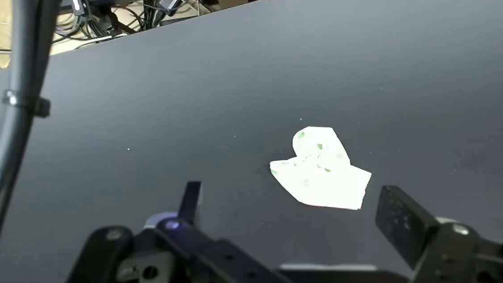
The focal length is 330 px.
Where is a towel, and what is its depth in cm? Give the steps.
Position in the image: (319, 179)
Edges: (292, 142), (359, 209)
Size in the image = sqrt((359 - 292)^2 + (209 - 142)^2) = 95 px
Physical size ≈ 17.7 cm
Distance = focal length * physical size / size in the image = 330 * 17.7 / 95 = 61.5 cm
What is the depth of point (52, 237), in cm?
65.6
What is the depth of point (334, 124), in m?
0.58
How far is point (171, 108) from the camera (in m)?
0.59
